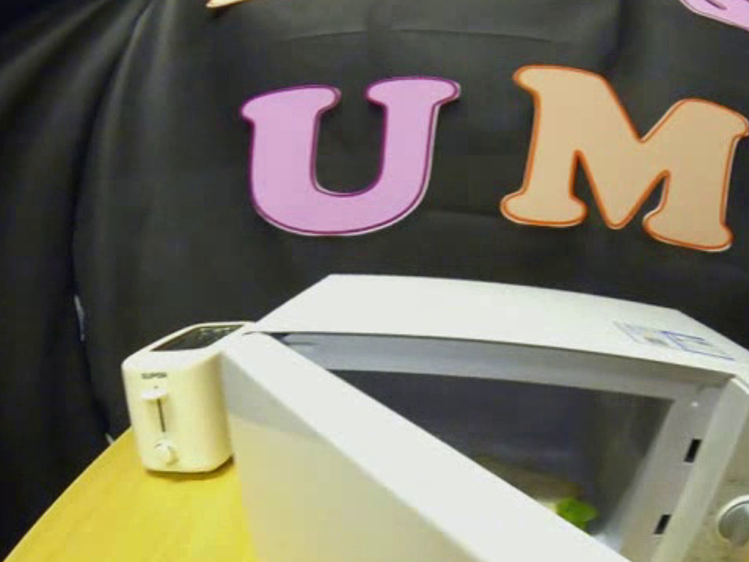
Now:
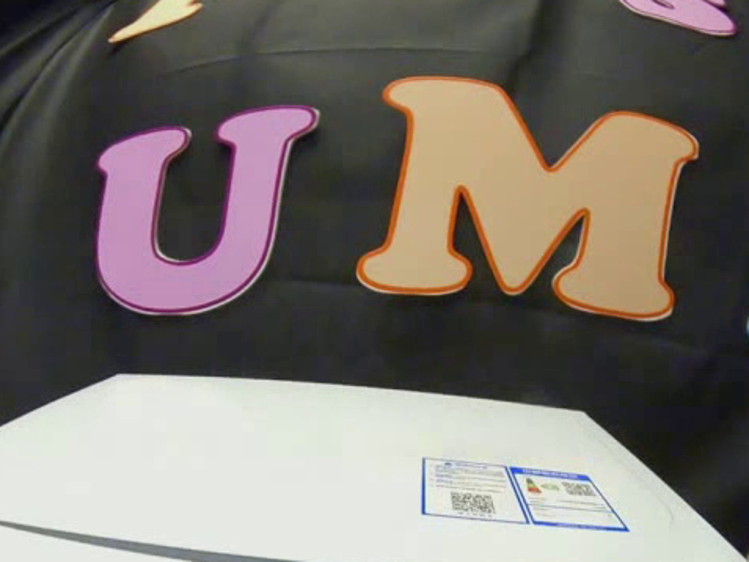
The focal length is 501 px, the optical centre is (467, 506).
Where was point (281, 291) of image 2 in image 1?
[432, 219]
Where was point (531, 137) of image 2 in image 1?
[627, 115]
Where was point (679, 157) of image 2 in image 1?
[735, 134]
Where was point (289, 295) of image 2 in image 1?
[439, 223]
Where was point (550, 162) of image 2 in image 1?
[641, 135]
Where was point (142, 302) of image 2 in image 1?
[301, 225]
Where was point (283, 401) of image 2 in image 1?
[504, 292]
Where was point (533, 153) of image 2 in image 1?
[628, 127]
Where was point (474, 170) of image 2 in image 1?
[586, 138]
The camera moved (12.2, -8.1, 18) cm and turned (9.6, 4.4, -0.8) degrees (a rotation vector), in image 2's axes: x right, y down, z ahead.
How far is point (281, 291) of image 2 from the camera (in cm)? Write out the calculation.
Match in image 1: (432, 219)
Lens distortion: too large to triangulate
Depth ≈ 49.7 cm
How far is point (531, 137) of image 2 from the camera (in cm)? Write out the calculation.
Match in image 1: (627, 115)
Lens distortion: too large to triangulate
Depth ≈ 41.2 cm
